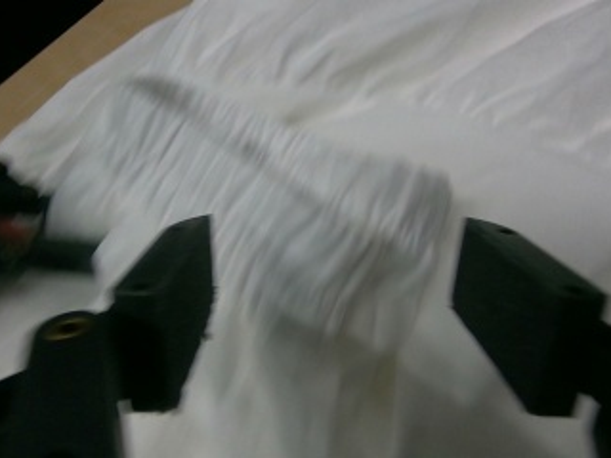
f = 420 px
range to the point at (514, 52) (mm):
231
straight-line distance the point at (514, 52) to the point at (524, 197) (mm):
100
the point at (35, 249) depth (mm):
195
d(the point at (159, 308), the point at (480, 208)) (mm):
157
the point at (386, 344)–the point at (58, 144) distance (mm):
305
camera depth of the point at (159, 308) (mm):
68
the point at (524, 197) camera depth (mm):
182
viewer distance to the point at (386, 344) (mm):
167
